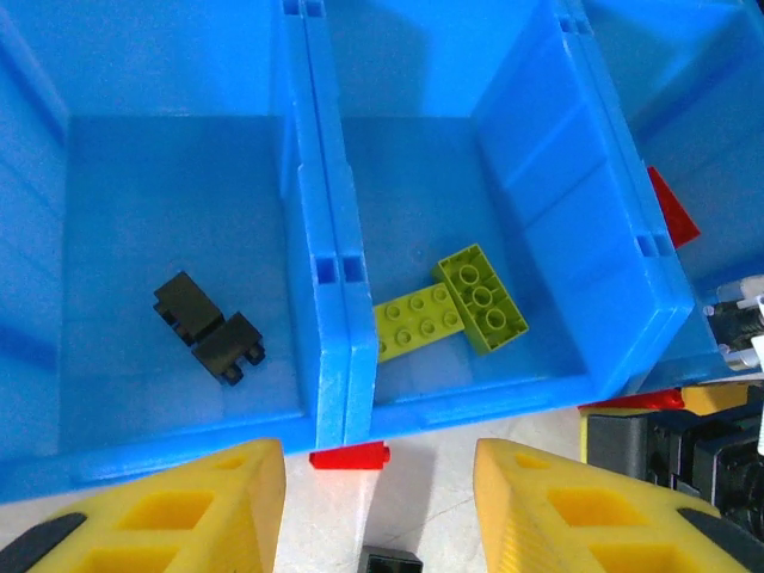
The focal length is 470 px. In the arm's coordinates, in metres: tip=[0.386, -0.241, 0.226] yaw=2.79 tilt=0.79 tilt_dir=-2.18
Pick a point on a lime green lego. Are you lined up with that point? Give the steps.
Lime green lego: at (492, 316)
Spot straight below the gripper: (303, 448)
Error right in the picture ≈ 0.120 m
Error up in the picture ≈ 0.077 m
Picture right, in the arm's axes = (cos(yaw), sin(yaw)) = (cos(2.79), sin(2.79)) = (-0.939, 0.344)
Picture up, in the arm's axes = (-sin(yaw), cos(yaw)) = (-0.344, -0.939)
Move = error right · picture right + error up · picture up = 0.120 · (-0.939, 0.344) + 0.077 · (-0.344, -0.939) = (-0.139, -0.031) m
Goal = tip + move = (0.386, -0.241) + (-0.139, -0.031) = (0.247, -0.272) m
Length of the move = √((-0.139)² + (-0.031)²) = 0.142 m
Lined up (within 0.02 m)? 0.142 ≥ 0.02, so no
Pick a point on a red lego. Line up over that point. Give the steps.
Red lego: at (683, 229)
Spot straight below the gripper: (303, 448)
Error right in the picture ≈ 0.264 m
Error up in the picture ≈ 0.144 m
Picture right, in the arm's axes = (cos(yaw), sin(yaw)) = (cos(2.79), sin(2.79)) = (-0.939, 0.344)
Picture up, in the arm's axes = (-sin(yaw), cos(yaw)) = (-0.344, -0.939)
Move = error right · picture right + error up · picture up = 0.264 · (-0.939, 0.344) + 0.144 · (-0.344, -0.939) = (-0.297, -0.044) m
Goal = tip + move = (0.386, -0.241) + (-0.297, -0.044) = (0.089, -0.285) m
Length of the move = √((-0.297)² + (-0.044)²) = 0.300 m
Lined up to begin with (within 0.02 m)? 0.300 ≥ 0.02, so no
